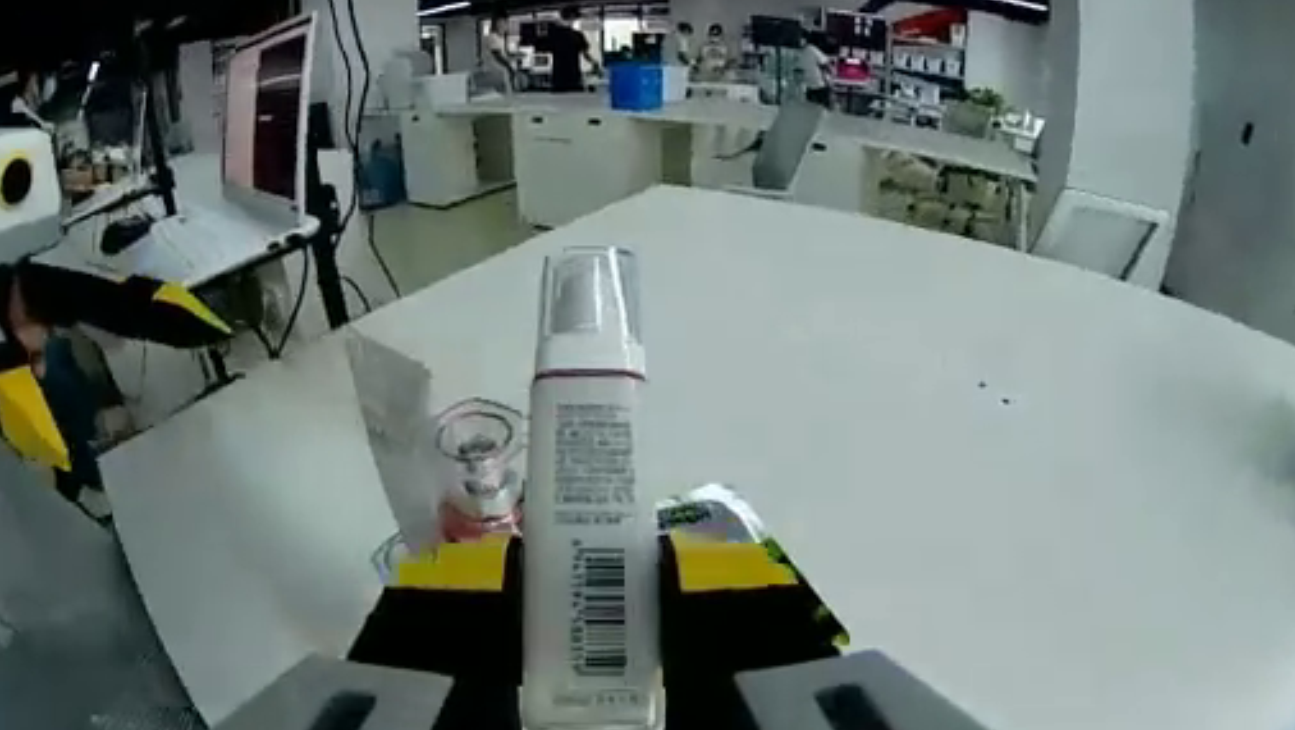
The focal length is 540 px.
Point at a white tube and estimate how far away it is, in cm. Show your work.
Location: (589, 526)
Opposite edges: (525, 494), (635, 494)
Span in pixels = 635 - 525 = 110 px
Actual span ~ 2.3 cm
Distance = focal length * actual span / span in pixels = 540 * 2.3 / 110 = 11.3 cm
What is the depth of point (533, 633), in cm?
8.5
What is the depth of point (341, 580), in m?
0.29
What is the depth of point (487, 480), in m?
0.18
